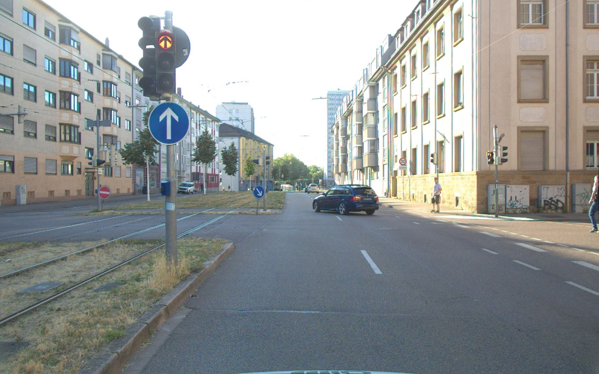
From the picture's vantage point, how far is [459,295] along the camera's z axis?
7.07 meters

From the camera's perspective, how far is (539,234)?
14.8 metres

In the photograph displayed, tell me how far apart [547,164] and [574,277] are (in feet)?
61.0

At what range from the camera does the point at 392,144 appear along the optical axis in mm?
45436

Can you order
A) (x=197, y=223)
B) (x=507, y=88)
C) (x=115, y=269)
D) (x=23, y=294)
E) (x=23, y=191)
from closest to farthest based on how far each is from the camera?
(x=23, y=294) → (x=115, y=269) → (x=197, y=223) → (x=507, y=88) → (x=23, y=191)

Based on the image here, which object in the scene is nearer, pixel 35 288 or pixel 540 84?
pixel 35 288

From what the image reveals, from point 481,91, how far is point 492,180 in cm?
431

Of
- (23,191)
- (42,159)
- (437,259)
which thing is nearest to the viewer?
(437,259)

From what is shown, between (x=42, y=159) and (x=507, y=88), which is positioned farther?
(x=42, y=159)

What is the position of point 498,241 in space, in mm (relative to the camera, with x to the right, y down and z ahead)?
(5157, 1459, 13385)

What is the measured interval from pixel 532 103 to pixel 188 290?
2323 cm

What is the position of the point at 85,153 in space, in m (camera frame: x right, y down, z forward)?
(-21.64, -2.89, 49.65)

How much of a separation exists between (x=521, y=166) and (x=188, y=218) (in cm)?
1649

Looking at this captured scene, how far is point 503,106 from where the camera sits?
25160 mm

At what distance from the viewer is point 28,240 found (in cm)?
1296

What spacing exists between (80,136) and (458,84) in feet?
120

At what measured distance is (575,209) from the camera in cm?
2485

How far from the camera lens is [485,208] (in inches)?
989

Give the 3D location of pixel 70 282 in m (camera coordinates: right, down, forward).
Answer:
(-3.42, 1.38, 7.38)

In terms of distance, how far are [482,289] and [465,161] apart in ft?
66.9

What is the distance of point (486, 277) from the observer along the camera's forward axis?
833 cm

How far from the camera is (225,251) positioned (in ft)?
32.9
